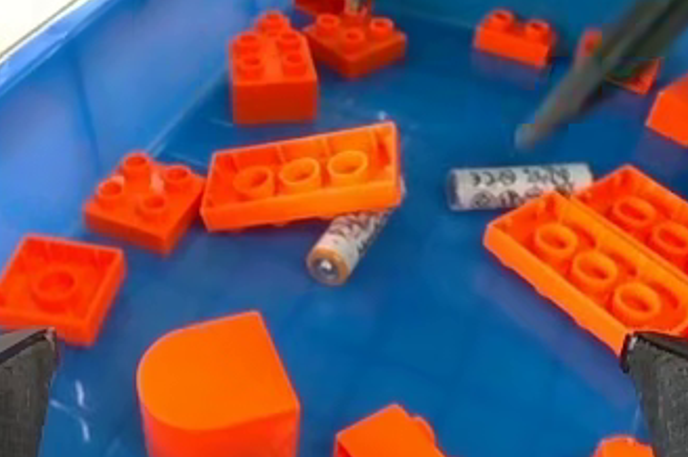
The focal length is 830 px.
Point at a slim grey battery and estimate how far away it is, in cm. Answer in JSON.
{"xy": [491, 187], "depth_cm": 25.4}
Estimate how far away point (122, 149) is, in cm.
26.5
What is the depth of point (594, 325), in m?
0.221
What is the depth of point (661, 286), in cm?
22.8
